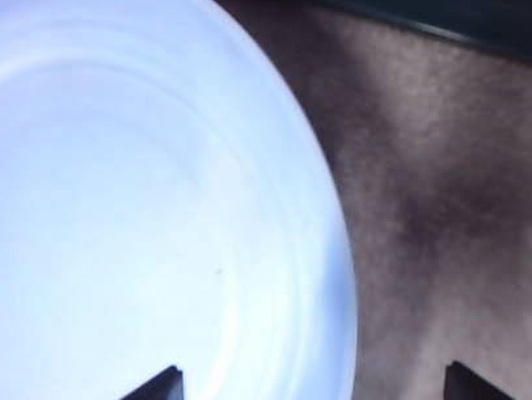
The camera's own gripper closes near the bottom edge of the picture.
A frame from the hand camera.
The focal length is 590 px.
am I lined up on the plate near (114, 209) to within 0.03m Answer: No
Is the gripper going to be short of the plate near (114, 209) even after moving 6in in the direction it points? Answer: No
